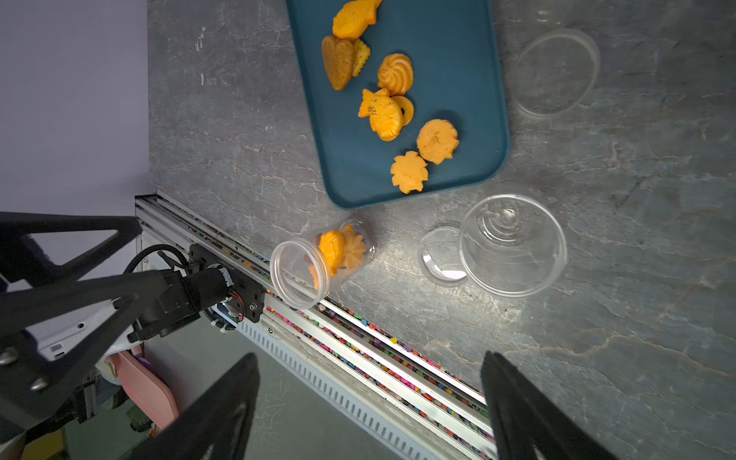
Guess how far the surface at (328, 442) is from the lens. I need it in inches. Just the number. 18
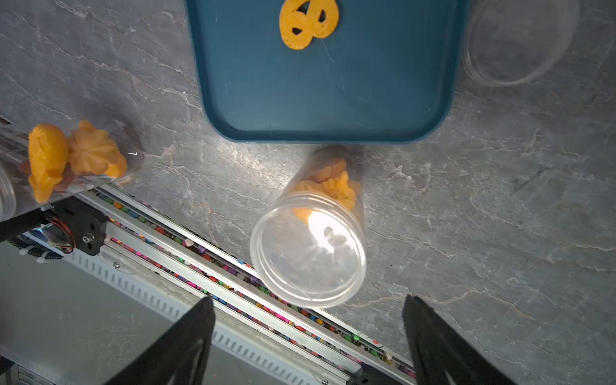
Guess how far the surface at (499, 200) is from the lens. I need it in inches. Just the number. 8
